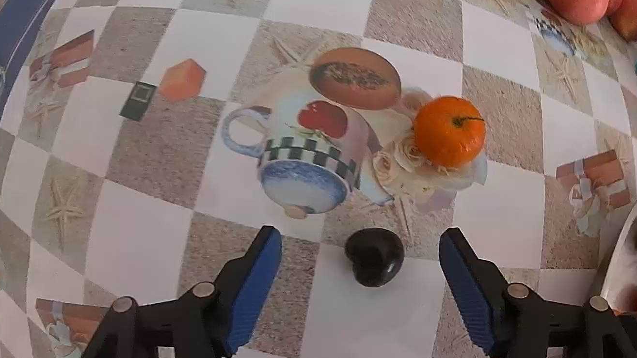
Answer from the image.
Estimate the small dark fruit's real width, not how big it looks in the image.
2.5 cm
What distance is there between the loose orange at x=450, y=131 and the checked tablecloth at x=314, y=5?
12.1 cm
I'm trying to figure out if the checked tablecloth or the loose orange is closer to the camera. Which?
the loose orange
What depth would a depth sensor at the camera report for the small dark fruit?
12.2 cm
